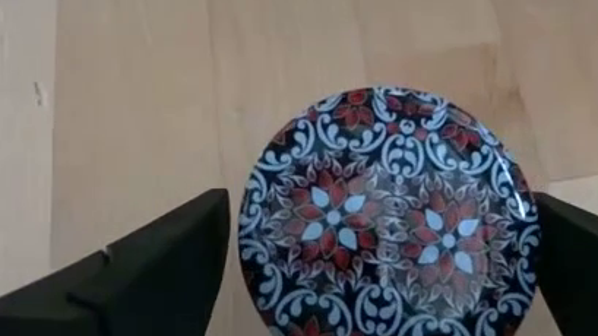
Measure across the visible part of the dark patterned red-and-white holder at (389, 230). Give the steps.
Actual span ≈ 6.0 cm
Opposite edges: (239, 241), (538, 241)
Span in pixels = 538 − 239 = 299 px
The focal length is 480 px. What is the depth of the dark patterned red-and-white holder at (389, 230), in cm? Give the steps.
Depth = focal length × actual span ÷ span in pixels = 480 × 6.0 ÷ 299 = 9.6 cm
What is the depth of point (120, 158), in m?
0.14
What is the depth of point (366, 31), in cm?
15.4
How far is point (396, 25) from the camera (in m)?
0.16
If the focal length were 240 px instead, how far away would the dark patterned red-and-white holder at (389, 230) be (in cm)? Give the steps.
Depth = focal length × actual span ÷ span in pixels = 240 × 6.0 ÷ 299 = 4.8 cm
